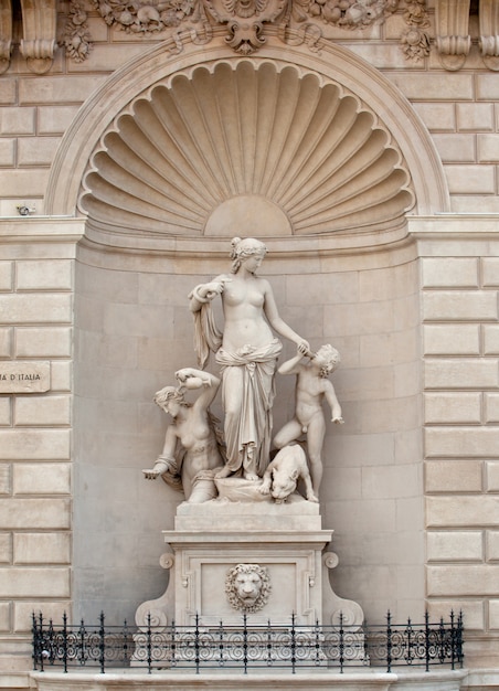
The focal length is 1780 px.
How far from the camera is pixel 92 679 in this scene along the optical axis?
53.2ft

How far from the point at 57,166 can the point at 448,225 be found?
3.98 metres

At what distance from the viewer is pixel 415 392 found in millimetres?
18000

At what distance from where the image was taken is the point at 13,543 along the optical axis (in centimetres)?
1744

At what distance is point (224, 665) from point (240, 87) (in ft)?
19.7

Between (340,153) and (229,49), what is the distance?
1608 millimetres

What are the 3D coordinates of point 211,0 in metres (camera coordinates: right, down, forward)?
(-0.39, -3.55, 18.31)

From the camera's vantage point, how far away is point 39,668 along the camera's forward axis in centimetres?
1697

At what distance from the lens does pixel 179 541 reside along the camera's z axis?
17438 mm

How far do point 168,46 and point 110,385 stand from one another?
3539 millimetres

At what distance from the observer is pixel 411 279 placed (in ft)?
59.9

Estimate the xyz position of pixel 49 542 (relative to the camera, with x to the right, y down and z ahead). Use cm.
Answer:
(-196, 193, 1742)

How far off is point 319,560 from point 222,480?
1.25 meters

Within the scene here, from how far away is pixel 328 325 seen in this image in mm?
18828

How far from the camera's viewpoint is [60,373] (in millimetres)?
17703

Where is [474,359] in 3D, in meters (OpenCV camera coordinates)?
(2.23, 0.14, 17.70)

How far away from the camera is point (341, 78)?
18203 millimetres

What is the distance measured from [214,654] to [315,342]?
11.8 ft
